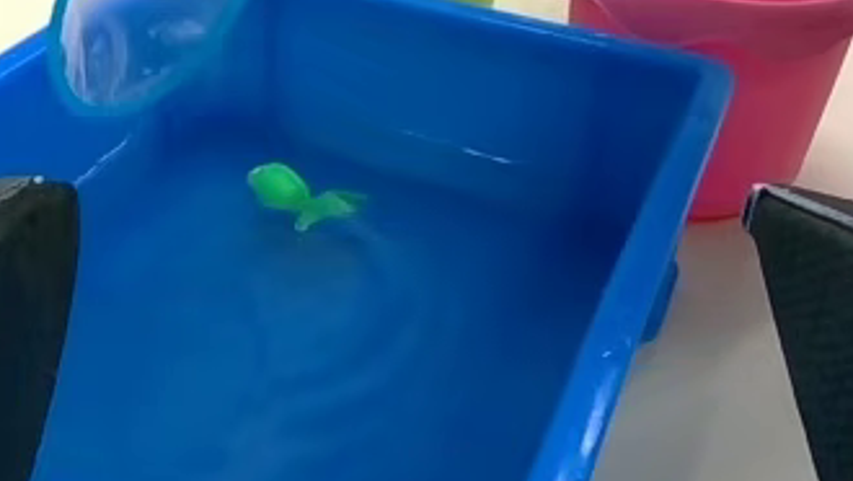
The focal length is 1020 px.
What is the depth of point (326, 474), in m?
0.239
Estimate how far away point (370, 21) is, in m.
0.314
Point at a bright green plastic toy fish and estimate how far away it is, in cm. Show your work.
Location: (280, 190)
Opposite edges: (249, 181), (343, 218)
Size in pixels = sqrt((343 - 249)^2 + (218 - 181)^2) = 101 px
Physical size: about 3.4 cm
Distance = focal length * physical size / size in pixels = 1020 * 3.4 / 101 = 34.3 cm
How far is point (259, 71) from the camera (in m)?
0.341
